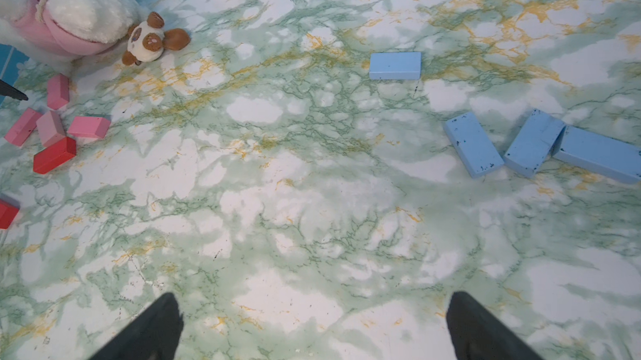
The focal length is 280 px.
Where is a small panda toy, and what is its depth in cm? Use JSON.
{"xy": [148, 39], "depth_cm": 43.9}
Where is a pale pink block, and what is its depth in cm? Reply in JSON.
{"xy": [23, 126], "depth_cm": 46.6}
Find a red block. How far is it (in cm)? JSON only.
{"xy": [60, 152], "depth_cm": 42.0}
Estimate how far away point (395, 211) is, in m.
0.29
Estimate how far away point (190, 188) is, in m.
0.36
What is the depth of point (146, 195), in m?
0.37
